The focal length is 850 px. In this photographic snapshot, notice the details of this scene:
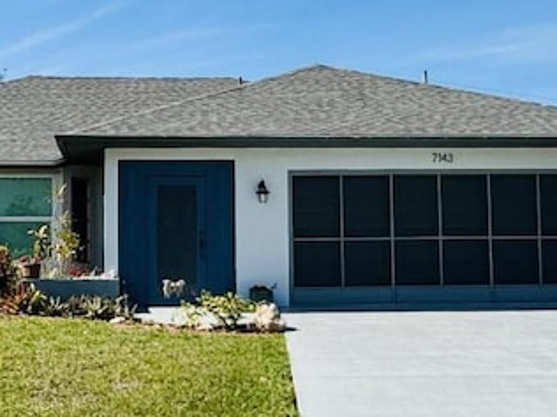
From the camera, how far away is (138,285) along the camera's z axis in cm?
1314

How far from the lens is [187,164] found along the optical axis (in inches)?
523

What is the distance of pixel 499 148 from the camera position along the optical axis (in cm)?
1398

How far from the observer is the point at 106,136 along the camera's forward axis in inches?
490

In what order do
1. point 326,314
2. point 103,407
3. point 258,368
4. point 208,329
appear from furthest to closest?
point 326,314 > point 208,329 > point 258,368 > point 103,407

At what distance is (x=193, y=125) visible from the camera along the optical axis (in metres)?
13.1

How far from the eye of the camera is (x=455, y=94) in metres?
16.1

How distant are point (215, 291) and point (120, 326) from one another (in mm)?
2784

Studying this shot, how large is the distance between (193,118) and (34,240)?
3790 millimetres

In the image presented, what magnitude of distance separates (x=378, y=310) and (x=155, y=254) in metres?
3.52

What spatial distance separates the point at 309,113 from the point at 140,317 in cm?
472

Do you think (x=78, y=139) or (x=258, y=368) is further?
(x=78, y=139)

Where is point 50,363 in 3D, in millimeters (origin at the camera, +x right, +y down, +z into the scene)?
(-2160, 1478, 7862)

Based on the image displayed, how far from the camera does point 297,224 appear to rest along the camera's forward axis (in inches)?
540

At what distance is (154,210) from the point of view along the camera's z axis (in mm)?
13226

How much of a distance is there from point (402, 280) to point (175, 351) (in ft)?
20.0

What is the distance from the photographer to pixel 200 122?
13.3 meters

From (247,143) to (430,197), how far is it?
10.7ft

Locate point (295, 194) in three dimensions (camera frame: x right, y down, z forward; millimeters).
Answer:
(258, -226, 13720)

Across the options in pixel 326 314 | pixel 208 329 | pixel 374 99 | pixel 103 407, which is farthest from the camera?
pixel 374 99

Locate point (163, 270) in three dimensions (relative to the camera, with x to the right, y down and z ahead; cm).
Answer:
(-182, 98, 1331)

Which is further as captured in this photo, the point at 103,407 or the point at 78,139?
the point at 78,139
